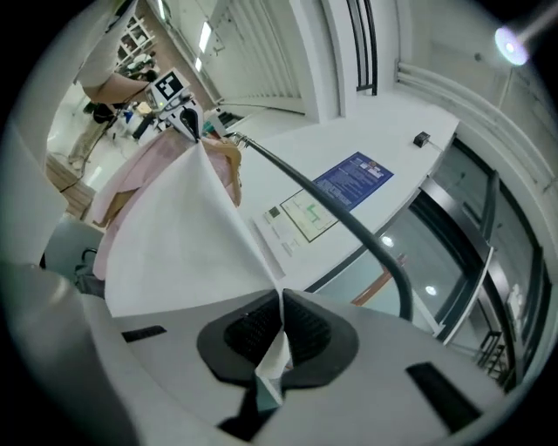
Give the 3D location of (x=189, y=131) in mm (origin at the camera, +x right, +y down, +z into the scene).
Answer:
(-233, -237, 264)

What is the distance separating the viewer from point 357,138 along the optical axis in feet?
2.935

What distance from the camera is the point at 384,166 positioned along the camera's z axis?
0.695m

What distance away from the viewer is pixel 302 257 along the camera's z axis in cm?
62.8

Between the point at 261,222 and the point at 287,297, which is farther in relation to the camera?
the point at 261,222

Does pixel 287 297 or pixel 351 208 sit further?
pixel 351 208

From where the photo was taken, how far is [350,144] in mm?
874

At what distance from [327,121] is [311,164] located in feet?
2.570

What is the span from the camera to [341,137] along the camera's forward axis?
37.39 inches

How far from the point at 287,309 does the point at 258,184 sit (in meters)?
0.943

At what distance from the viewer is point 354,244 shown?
579 millimetres

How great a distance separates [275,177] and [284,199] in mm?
229

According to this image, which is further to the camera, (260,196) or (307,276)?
(260,196)

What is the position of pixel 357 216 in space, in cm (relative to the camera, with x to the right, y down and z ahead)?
(40.7, -3.2, 62.2)

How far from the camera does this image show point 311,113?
1191 millimetres

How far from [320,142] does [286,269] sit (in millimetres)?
1030

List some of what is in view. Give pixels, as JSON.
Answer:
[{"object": "rail", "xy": [349, 226]}, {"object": "cloth", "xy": [183, 235]}]

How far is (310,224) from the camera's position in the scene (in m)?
0.682
